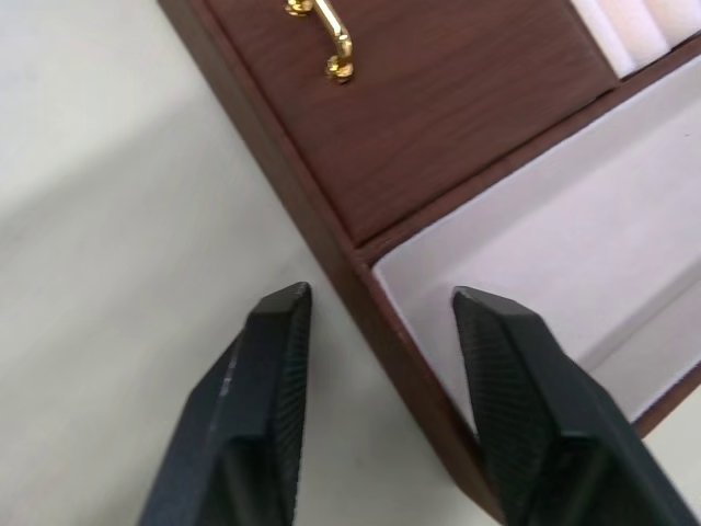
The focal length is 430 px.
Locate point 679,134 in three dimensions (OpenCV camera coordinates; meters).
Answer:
(0.102, -0.039, 0.130)

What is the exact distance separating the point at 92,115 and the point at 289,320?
7.5cm

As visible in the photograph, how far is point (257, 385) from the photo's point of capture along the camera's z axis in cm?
6.3

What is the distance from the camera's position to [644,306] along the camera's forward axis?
0.391 feet

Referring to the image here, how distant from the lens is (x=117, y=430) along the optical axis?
0.097 m

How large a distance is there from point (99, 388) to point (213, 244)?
1.64 inches

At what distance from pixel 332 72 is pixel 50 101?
0.232ft

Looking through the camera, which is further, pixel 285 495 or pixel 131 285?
pixel 131 285

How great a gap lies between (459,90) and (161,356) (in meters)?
0.092

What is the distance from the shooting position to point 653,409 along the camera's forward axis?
96mm

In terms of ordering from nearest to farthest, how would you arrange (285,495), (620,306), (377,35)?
(285,495), (377,35), (620,306)

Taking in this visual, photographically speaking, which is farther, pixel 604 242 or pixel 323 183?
pixel 604 242

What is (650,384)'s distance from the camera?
4.46 inches

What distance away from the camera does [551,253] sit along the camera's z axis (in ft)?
0.375

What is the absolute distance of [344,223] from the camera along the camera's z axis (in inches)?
3.39

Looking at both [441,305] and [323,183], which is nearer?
[323,183]

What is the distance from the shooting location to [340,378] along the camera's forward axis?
106mm

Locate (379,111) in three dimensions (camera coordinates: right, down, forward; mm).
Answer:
(6, -32, 91)

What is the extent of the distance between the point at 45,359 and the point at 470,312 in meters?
0.095

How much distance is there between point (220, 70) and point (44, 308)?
67mm

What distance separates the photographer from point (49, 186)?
101 mm

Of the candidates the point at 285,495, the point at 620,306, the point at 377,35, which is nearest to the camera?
the point at 285,495

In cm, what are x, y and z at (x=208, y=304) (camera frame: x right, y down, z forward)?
(-3.4, 1.0, 10.4)
